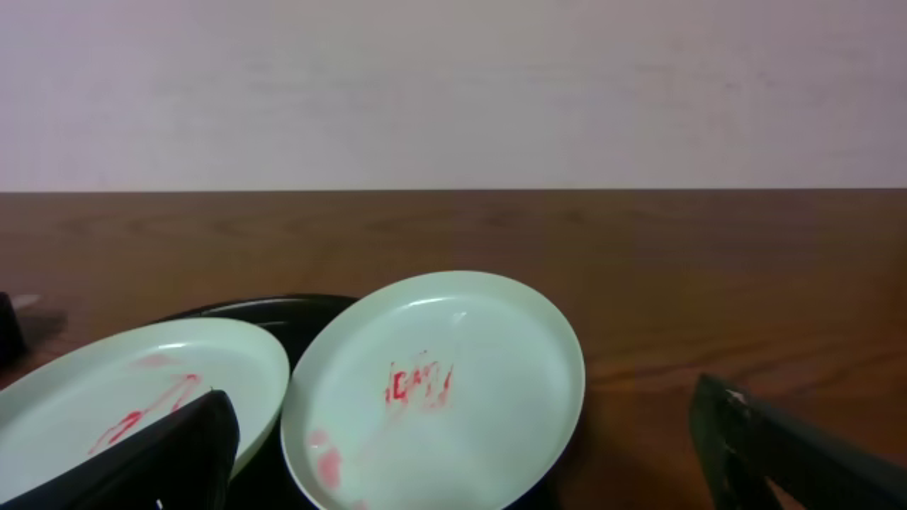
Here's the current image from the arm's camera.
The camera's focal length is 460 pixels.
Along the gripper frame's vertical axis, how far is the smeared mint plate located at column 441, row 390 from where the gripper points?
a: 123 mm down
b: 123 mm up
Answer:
a
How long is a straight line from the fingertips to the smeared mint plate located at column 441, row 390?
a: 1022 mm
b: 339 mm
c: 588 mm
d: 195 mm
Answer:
d
